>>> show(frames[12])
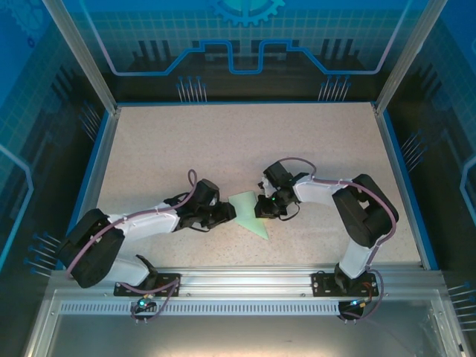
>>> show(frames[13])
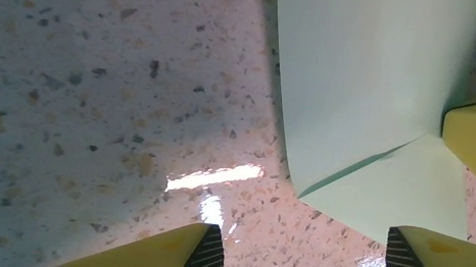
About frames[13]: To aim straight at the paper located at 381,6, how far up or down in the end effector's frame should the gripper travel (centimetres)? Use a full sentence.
Aligning the fingers with the paper located at 381,6, as seen in the wrist camera, takes a vertical move of 3.9cm up.
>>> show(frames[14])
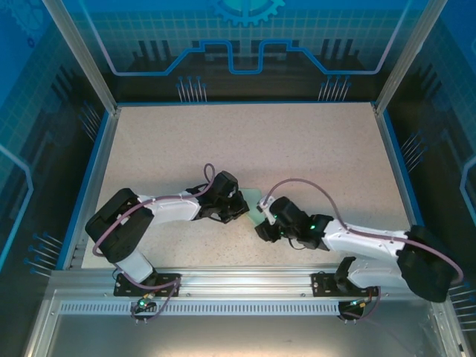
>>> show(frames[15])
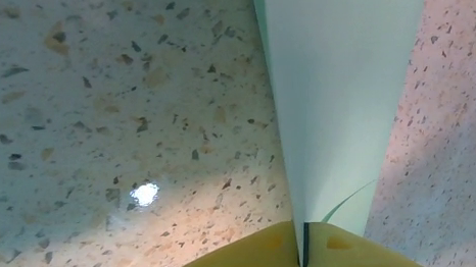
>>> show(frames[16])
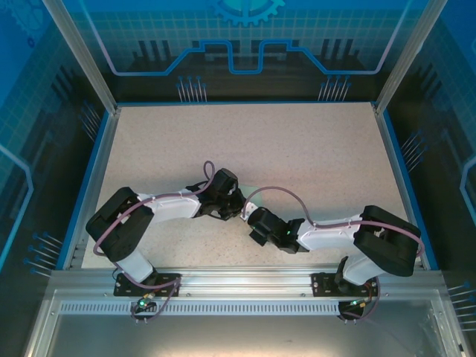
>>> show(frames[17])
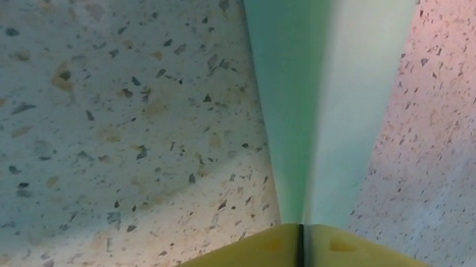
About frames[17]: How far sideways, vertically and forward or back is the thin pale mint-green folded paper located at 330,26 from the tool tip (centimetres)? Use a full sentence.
Seen from the gripper's frame, the fingertips reach the thin pale mint-green folded paper located at 330,26 by moving 0.7cm to the right, 3.8cm up and 4.6cm forward.
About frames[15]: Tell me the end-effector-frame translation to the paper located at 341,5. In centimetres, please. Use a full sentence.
Your fingertips get to the paper located at 341,5 if you move the hand 1.0cm to the right, 4.4cm up and 4.8cm forward.
